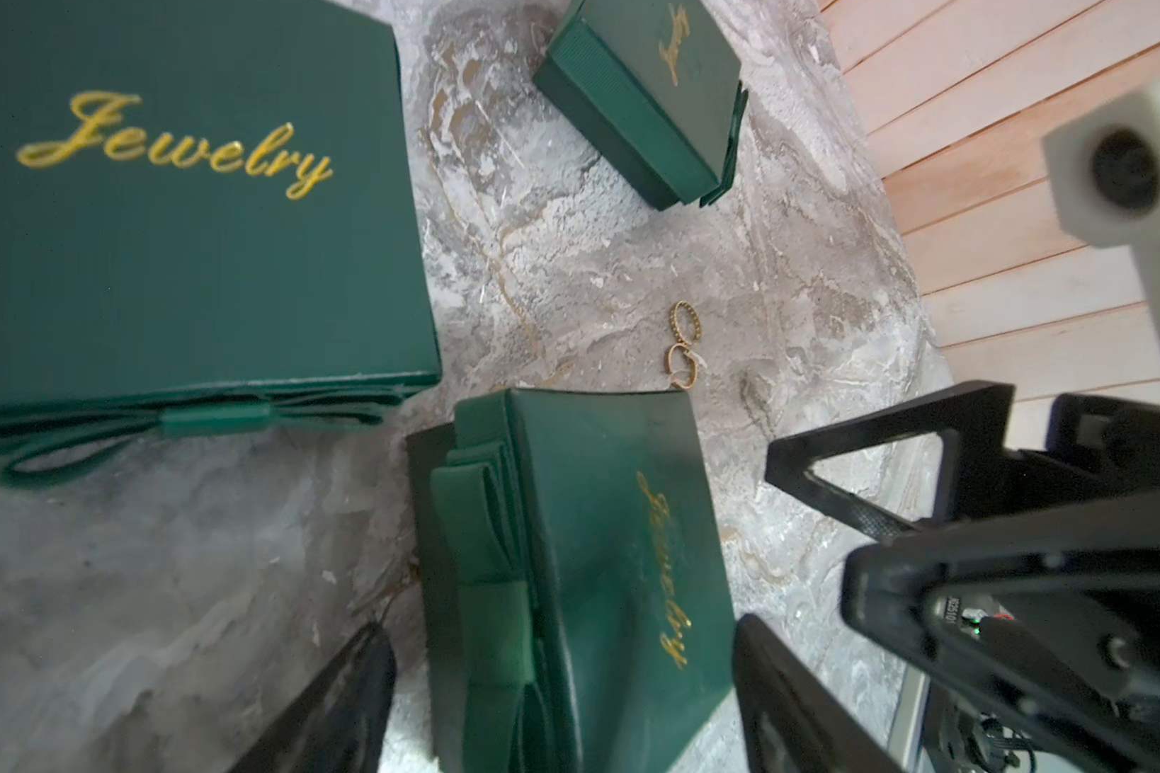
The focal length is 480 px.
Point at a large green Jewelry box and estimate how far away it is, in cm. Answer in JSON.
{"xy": [576, 591], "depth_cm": 9.2}
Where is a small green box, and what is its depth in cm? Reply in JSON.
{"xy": [638, 71], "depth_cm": 17.7}
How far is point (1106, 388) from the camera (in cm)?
48.5
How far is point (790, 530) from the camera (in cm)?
24.8
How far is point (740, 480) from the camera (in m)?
0.229
